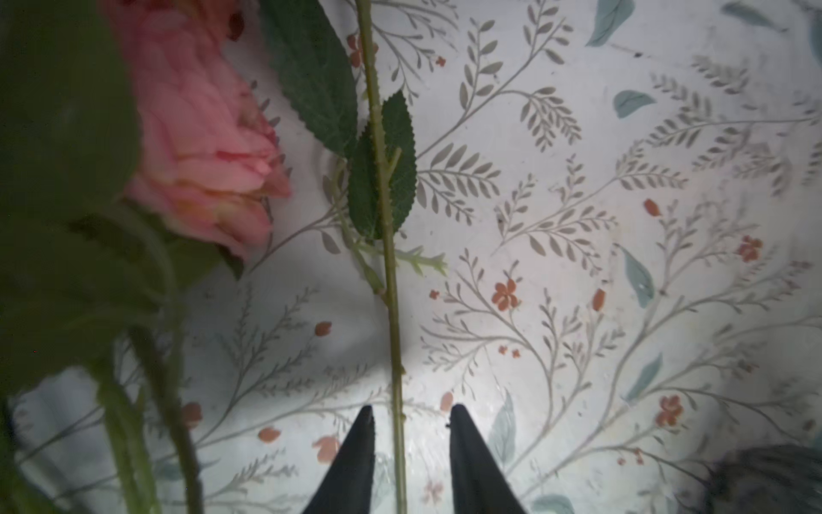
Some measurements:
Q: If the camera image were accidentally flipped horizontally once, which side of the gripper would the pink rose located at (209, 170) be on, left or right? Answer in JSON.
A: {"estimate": "right"}
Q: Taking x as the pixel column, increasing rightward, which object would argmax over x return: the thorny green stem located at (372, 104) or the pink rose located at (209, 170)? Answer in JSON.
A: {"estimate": "the thorny green stem"}
